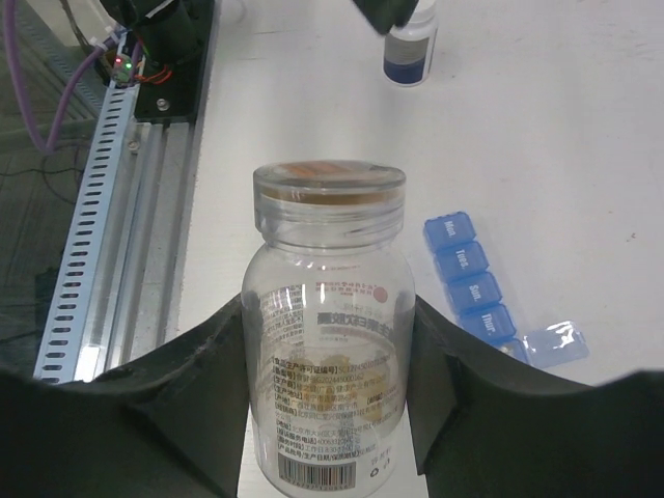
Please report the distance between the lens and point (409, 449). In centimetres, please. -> 31.0
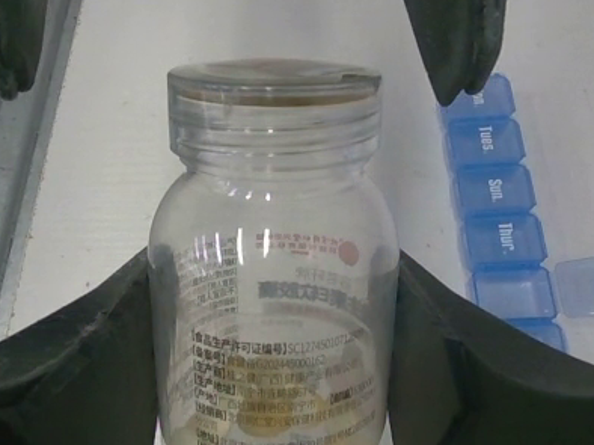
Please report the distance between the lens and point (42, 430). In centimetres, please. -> 6.7
